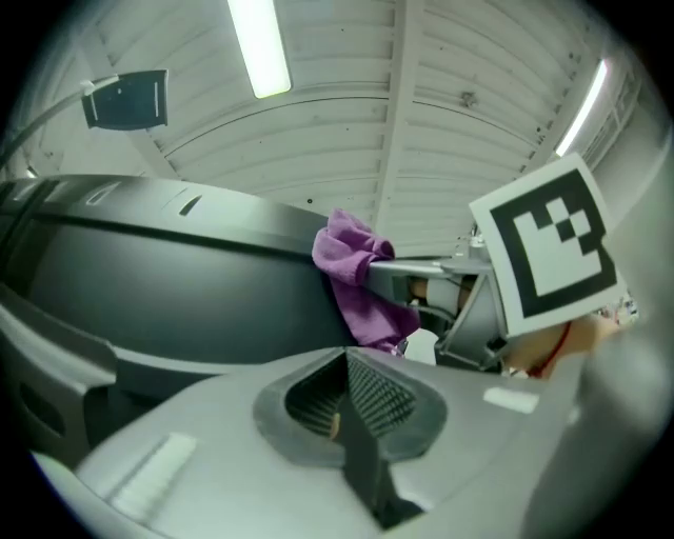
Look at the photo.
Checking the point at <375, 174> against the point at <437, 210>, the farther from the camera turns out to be the point at <437, 210>.
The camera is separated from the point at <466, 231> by 2.33 m.
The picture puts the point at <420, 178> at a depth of 1.45 m.
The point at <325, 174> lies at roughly 1.36 m from the camera.
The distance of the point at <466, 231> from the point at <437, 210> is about 1.02 m.
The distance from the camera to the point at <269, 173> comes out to 1.27 m.
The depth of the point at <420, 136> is 1.04 m.
